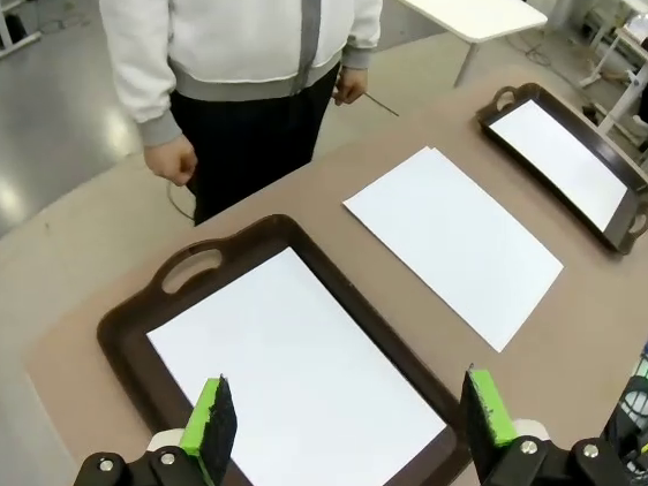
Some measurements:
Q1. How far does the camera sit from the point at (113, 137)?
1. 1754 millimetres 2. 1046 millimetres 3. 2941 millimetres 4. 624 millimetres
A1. 1. 1754 millimetres

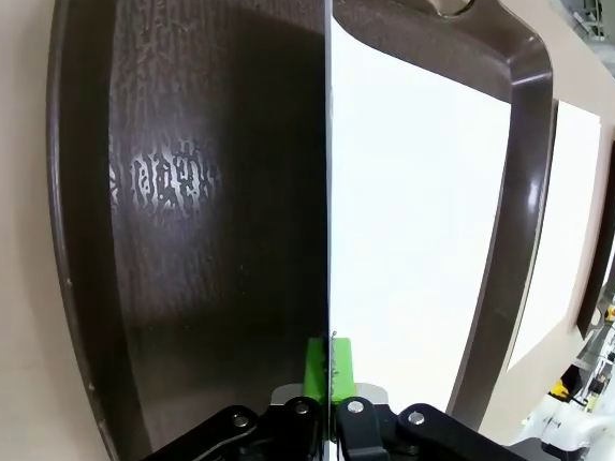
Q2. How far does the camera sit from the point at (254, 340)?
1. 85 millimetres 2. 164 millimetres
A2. 2. 164 millimetres

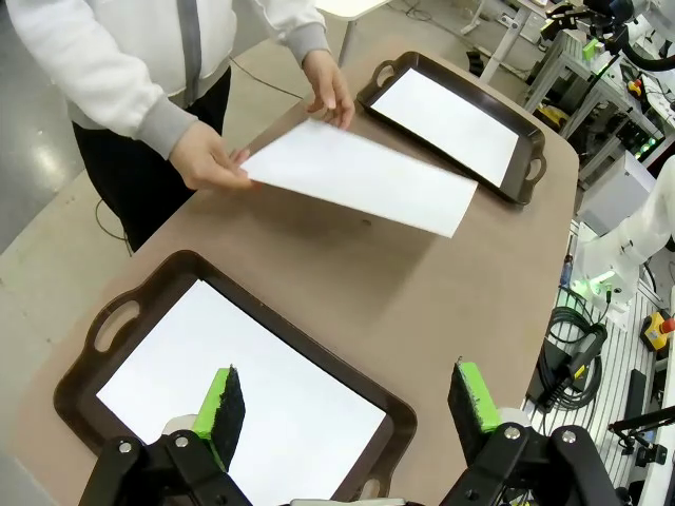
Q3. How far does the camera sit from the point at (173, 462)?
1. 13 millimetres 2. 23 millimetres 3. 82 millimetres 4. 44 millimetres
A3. 3. 82 millimetres

